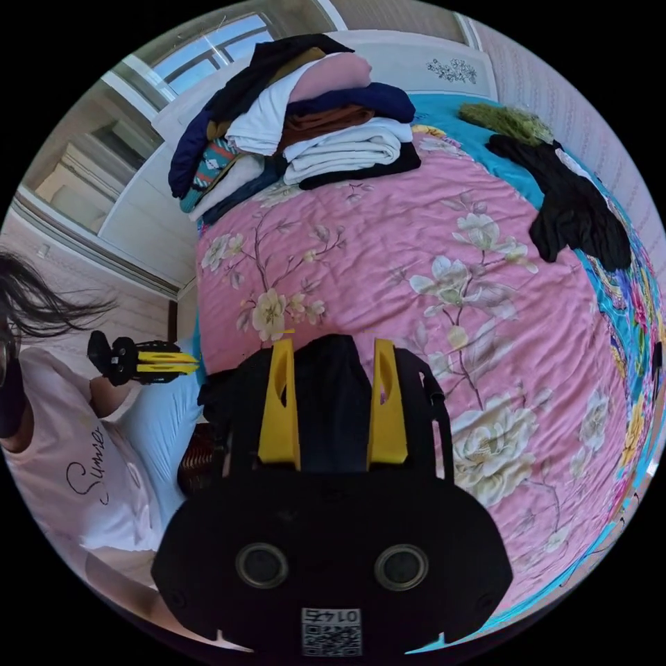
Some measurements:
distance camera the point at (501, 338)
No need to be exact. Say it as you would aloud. twenty-three centimetres
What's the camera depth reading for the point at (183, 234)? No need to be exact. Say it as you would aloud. one hundred centimetres
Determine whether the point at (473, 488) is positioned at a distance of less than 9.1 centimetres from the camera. no
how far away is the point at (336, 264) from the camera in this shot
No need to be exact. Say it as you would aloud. thirty-three centimetres
